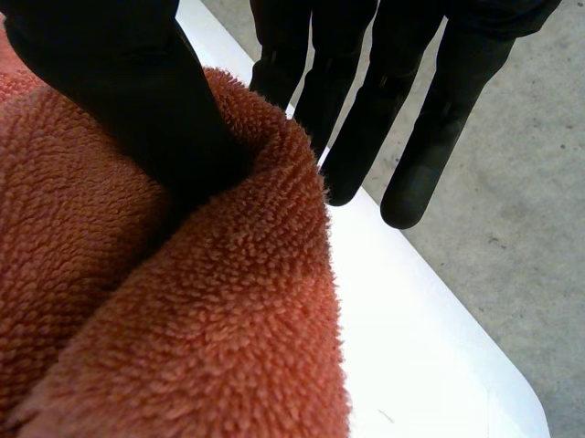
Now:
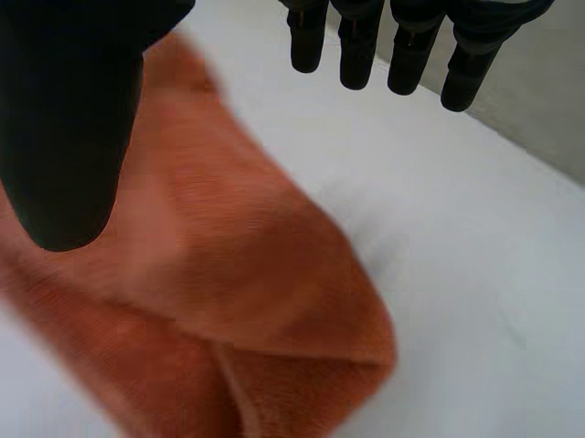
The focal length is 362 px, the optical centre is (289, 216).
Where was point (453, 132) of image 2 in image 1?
[361, 213]
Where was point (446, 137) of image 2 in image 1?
[355, 214]
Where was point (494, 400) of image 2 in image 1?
out of view
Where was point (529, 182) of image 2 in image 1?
[414, 274]
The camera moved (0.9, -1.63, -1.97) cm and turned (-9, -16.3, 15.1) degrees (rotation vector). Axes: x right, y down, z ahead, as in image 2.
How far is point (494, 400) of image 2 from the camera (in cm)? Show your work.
Match in image 1: out of view, so can't triangulate
Depth by eye ≈ 23.4 cm
